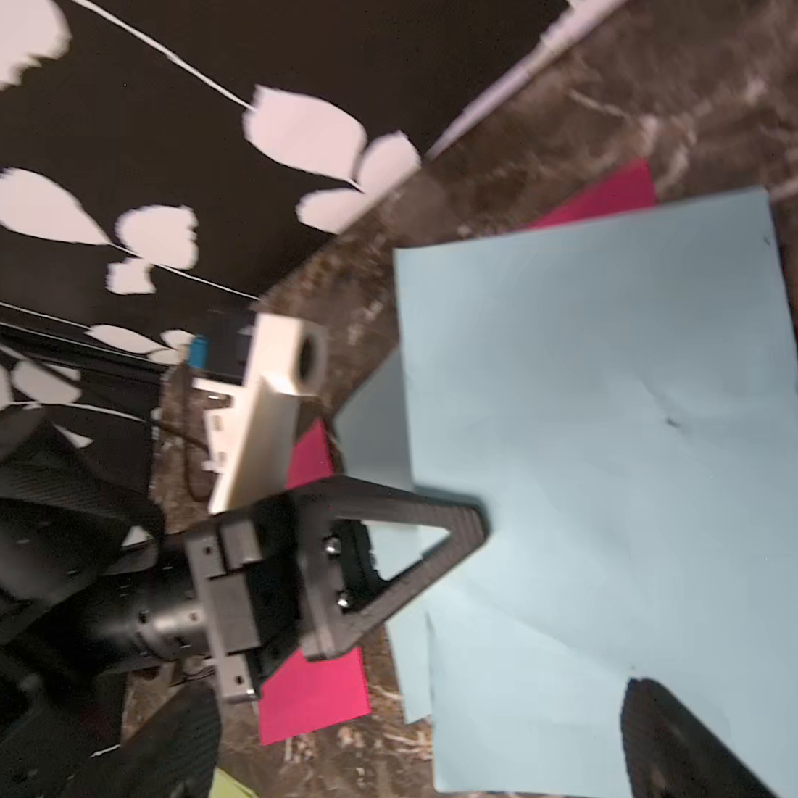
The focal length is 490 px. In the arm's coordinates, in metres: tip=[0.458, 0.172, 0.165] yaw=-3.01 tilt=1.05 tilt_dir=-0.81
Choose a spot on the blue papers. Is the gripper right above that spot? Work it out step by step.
Blue papers: at (630, 463)
Where the gripper would land: (684, 647)
Gap right in the picture ≈ -0.003 m
Gap up in the picture ≈ 0.065 m
Picture right, in the arm's axes = (cos(yaw), sin(yaw)) = (cos(-3.01), sin(-3.01)) = (-0.991, -0.131)
Picture up, in the arm's axes = (-sin(yaw), cos(yaw)) = (0.131, -0.991)
Move = gap right × picture right + gap up × picture up = -0.003 × (-0.991, -0.131) + 0.065 × (0.131, -0.991) = (0.011, -0.064) m
New position = tip + move = (0.458, 0.172) + (0.011, -0.064) = (0.469, 0.108) m
Length of the move = √(0.011² + (-0.064)²) = 0.065 m
Lined up (within 0.02 m)? 0.065 ≥ 0.02, so no
